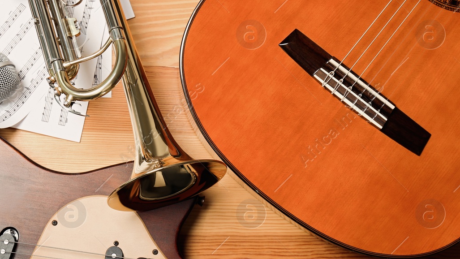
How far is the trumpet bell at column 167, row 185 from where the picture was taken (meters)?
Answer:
Close to 0.574 m.
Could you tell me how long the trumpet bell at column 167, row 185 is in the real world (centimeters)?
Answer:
Around 12.4 cm long.
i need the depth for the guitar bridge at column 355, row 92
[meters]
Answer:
The guitar bridge at column 355, row 92 sits about 0.581 m away.
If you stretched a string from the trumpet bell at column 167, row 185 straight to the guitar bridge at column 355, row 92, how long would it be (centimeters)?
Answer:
Estimated: 21.3 cm.
